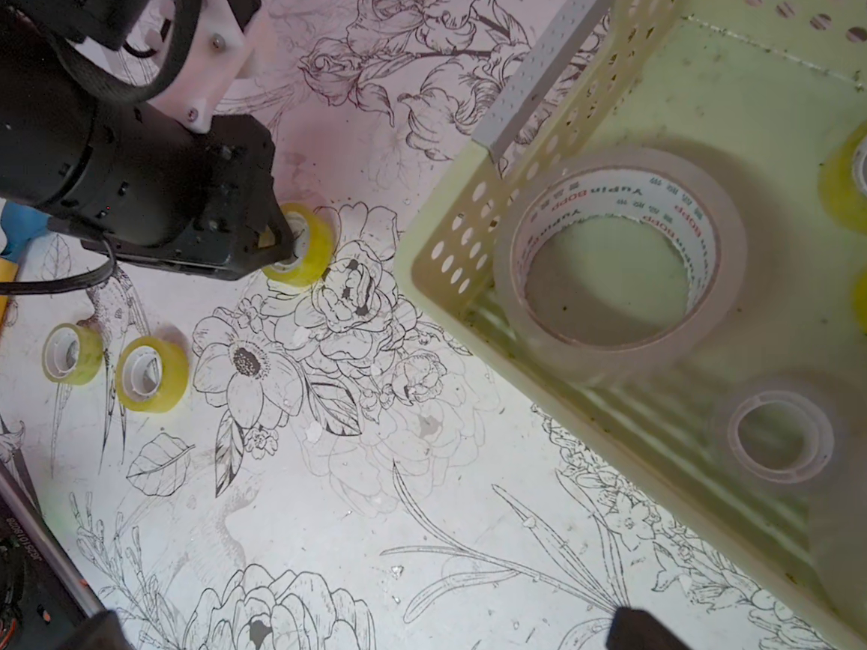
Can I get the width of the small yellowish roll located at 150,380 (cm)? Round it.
5

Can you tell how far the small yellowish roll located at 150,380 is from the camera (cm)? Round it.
35

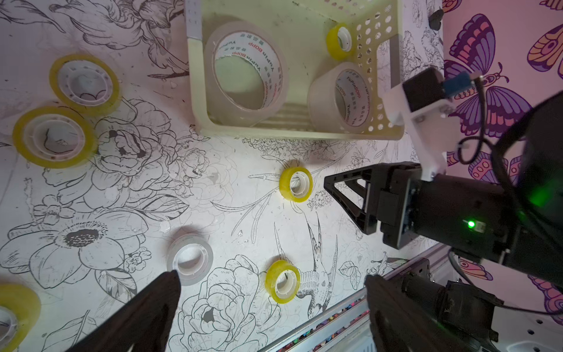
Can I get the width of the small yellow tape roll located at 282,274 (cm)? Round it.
5

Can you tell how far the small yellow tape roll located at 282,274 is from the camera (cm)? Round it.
29

